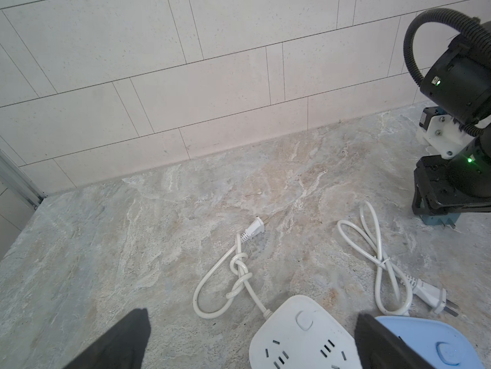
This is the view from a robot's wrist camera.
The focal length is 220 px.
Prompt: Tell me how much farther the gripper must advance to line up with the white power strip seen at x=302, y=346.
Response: 3.1 inches

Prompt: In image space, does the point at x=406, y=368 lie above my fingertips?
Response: no

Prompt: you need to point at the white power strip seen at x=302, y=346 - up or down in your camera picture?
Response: down

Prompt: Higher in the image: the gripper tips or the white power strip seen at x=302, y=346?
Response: the gripper tips

